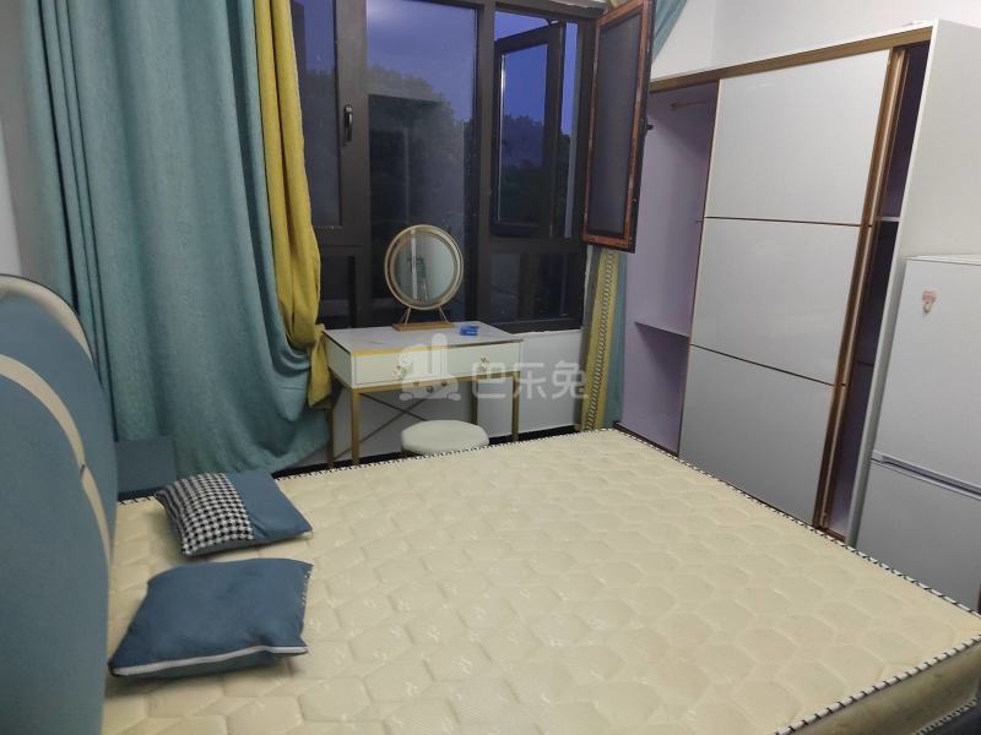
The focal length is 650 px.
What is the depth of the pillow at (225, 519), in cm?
191.0
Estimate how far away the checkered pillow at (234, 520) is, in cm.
191.0
